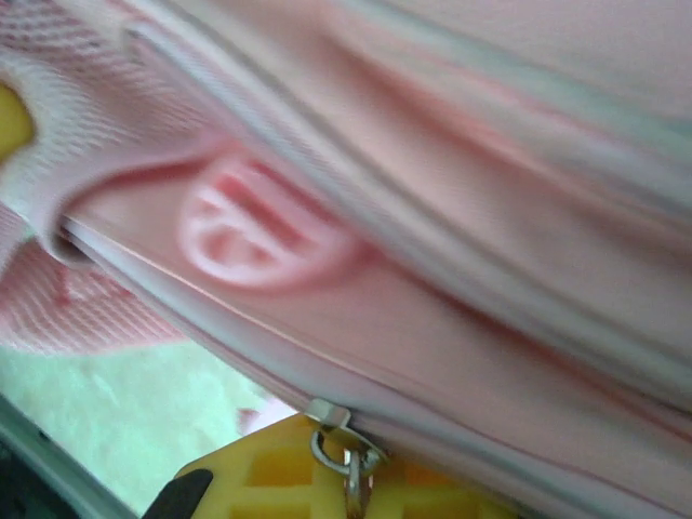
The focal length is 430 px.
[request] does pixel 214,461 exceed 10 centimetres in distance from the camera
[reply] no
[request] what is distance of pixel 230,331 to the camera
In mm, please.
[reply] 80
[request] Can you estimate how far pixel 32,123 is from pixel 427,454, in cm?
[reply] 12.3
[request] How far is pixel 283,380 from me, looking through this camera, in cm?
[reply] 7.7
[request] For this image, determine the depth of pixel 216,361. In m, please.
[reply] 0.229
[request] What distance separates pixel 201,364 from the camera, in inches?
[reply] 9.2
